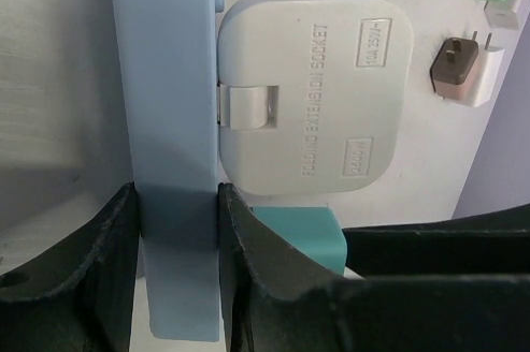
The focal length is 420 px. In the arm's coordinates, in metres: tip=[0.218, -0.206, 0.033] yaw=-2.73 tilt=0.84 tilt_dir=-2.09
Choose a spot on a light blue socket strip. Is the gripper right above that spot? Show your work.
Light blue socket strip: at (163, 53)
Going straight down, the gripper lands at: (181, 189)
Error right in the picture ≈ -0.012 m
Error up in the picture ≈ 0.052 m
Picture right, in the arm's axes = (cos(yaw), sin(yaw)) = (cos(-2.73), sin(-2.73)) = (-0.916, -0.400)
Picture up, in the arm's axes = (-sin(yaw), cos(yaw)) = (0.400, -0.916)
Move = error right × picture right + error up × picture up = -0.012 × (-0.916, -0.400) + 0.052 × (0.400, -0.916) = (0.032, -0.043) m
Target = tip + move = (0.218, -0.206) + (0.032, -0.043) = (0.250, -0.249) m
Distance to move = √(0.032² + (-0.043)²) = 0.054 m
Lined up (within 0.02 m)? 0.054 ≥ 0.02, so no
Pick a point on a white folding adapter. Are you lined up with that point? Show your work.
White folding adapter: at (311, 89)
Going straight down, the gripper lands at: (181, 189)
Error right in the picture ≈ 0.024 m
Error up in the picture ≈ 0.040 m
Picture right, in the arm's axes = (cos(yaw), sin(yaw)) = (cos(-2.73), sin(-2.73)) = (-0.916, -0.400)
Picture up, in the arm's axes = (-sin(yaw), cos(yaw)) = (0.400, -0.916)
Move = error right × picture right + error up × picture up = 0.024 × (-0.916, -0.400) + 0.040 × (0.400, -0.916) = (-0.006, -0.046) m
Target = tip + move = (0.218, -0.206) + (-0.006, -0.046) = (0.212, -0.252) m
Distance to move = √((-0.006)² + (-0.046)²) = 0.046 m
Lined up (within 0.02 m)? 0.046 ≥ 0.02, so no
